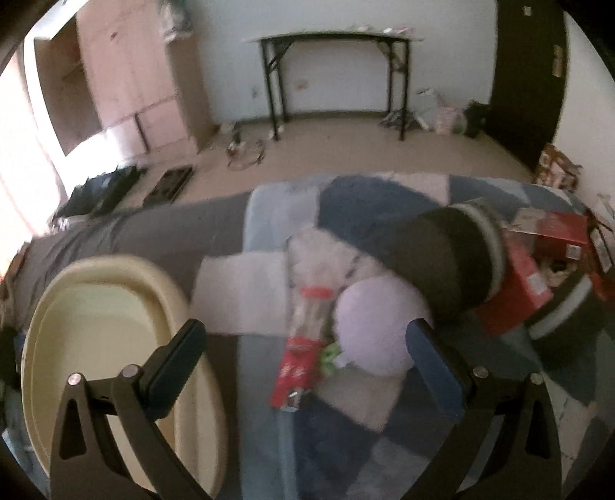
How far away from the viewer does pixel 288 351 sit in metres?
0.130

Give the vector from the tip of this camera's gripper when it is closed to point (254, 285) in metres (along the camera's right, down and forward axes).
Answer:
(-0.035, -0.011, 0.035)

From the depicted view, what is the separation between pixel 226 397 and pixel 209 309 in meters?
0.067

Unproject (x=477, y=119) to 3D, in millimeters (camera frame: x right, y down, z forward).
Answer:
(1399, -1069, 1286)

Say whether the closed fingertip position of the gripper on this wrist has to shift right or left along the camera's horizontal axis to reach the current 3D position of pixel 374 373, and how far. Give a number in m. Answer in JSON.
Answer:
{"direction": "right", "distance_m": 0.039}

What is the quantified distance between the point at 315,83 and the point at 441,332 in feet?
5.966

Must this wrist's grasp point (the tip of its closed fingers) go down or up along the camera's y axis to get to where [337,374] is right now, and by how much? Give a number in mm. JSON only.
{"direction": "down", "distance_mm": 38}

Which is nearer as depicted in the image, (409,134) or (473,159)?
(473,159)

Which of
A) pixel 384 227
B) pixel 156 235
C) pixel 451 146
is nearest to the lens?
pixel 384 227

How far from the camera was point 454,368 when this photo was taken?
6.2 cm

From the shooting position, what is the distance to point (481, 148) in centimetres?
126.9

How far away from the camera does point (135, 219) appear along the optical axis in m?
0.230

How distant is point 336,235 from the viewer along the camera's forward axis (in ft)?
0.599

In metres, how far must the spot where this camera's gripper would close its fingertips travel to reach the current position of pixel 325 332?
0.022

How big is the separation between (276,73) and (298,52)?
23.1 centimetres

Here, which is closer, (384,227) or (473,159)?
(384,227)

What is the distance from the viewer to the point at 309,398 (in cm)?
11.9

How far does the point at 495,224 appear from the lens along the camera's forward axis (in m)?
0.100

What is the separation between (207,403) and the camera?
101 millimetres

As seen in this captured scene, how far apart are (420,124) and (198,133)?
5.328ft

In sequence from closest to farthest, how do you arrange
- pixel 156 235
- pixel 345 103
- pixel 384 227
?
pixel 384 227 < pixel 156 235 < pixel 345 103

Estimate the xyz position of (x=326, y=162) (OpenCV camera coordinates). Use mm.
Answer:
(118, -467, 1155)

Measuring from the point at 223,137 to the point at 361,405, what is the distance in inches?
71.27

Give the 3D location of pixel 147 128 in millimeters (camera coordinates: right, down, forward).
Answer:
(-1065, -841, 1177)

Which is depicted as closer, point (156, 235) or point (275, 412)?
point (275, 412)

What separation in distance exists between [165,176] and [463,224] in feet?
4.794

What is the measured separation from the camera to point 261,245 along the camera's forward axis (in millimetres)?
186
